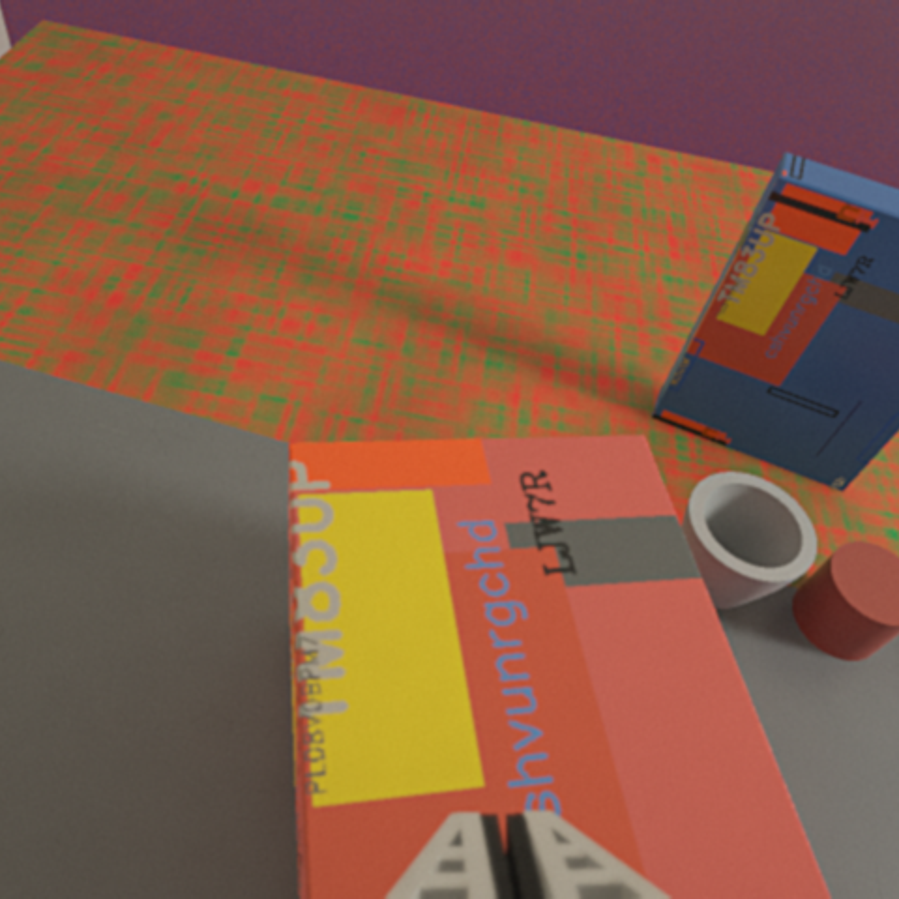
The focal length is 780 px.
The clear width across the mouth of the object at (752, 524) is 0.036 meters.
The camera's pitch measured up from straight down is 40°.
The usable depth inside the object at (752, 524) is 0.033 meters.
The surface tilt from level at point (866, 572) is 0°.
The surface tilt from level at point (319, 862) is 1°.
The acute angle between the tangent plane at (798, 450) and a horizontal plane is 90°.
